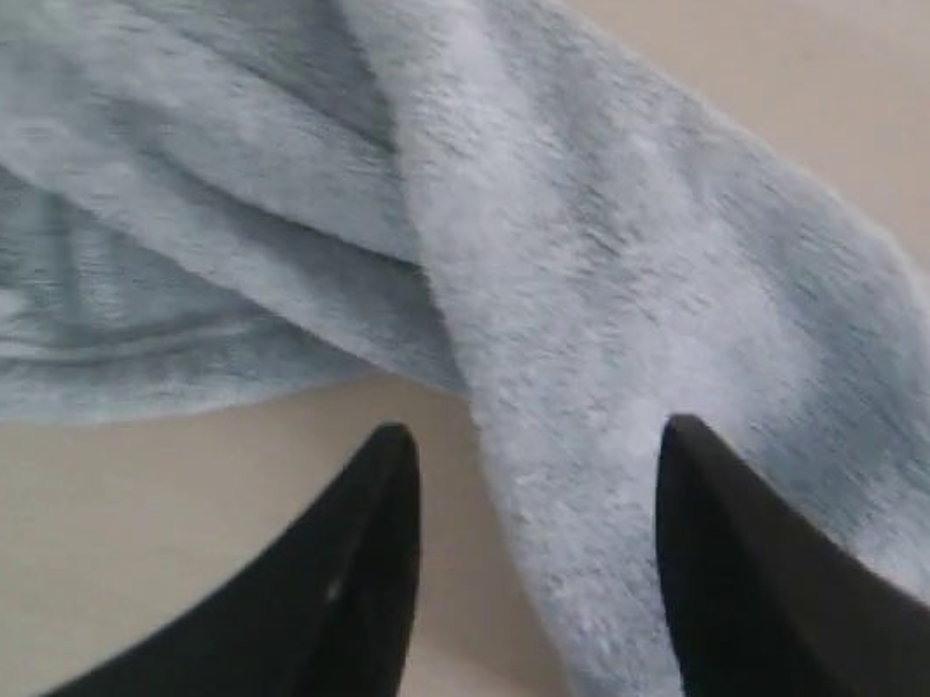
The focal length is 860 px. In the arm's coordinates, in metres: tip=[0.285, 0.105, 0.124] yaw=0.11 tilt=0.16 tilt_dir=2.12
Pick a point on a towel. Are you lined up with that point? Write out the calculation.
Towel: at (644, 294)
Where the gripper would land: (553, 321)
Error right in the image ≈ 0.022 m
Error up in the image ≈ 0.006 m
Image right, in the arm's axes = (cos(yaw), sin(yaw)) = (cos(0.11), sin(0.11)) = (0.994, 0.110)
Image up, in the arm's axes = (-sin(yaw), cos(yaw)) = (-0.110, 0.994)
Move = error right · image right + error up · image up = 0.022 · (0.994, 0.110) + 0.006 · (-0.110, 0.994) = (0.021, 0.008) m
New position = tip + move = (0.285, 0.105) + (0.021, 0.008) = (0.306, 0.113) m
Length of the move = √(0.021² + 0.008²) = 0.022 m
Lined up (within 0.02 m)? 0.022 ≥ 0.02, so no
